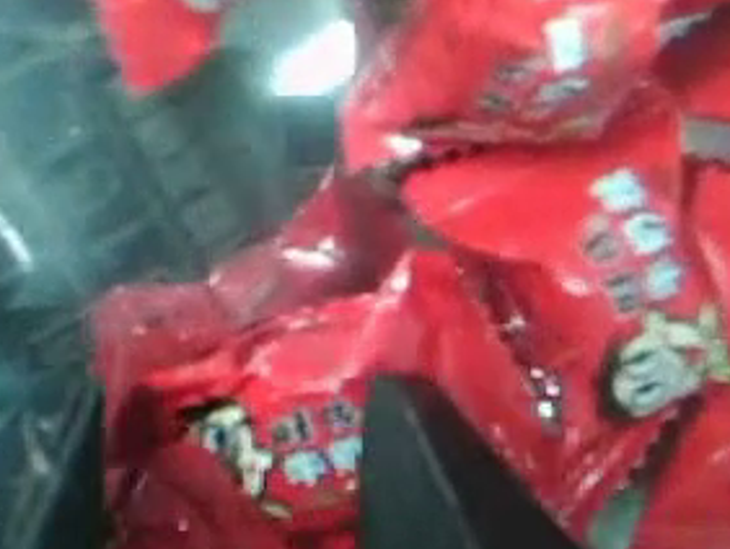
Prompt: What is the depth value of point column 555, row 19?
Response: Roughly 110 millimeters from the viewpoint.

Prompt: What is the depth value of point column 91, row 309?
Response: Roughly 135 millimeters from the viewpoint.

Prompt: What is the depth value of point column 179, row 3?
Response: Roughly 107 millimeters from the viewpoint.

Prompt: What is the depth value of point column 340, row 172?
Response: Roughly 136 millimeters from the viewpoint.

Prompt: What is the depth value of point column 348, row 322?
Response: Roughly 124 millimeters from the viewpoint.

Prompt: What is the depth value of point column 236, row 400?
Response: Roughly 126 millimeters from the viewpoint.

